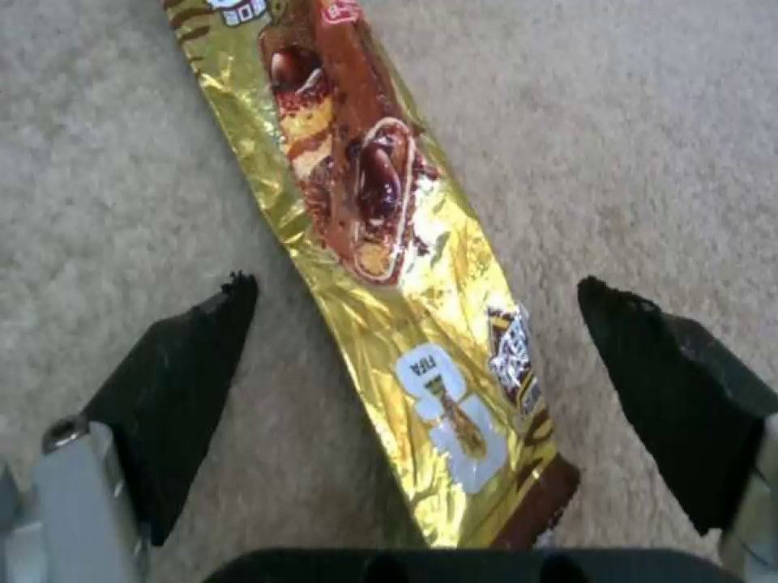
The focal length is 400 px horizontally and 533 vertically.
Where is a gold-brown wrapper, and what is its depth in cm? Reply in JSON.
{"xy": [357, 193], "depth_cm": 12.3}
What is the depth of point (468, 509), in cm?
10.3
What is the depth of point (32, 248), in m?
0.105
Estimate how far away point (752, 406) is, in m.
0.073
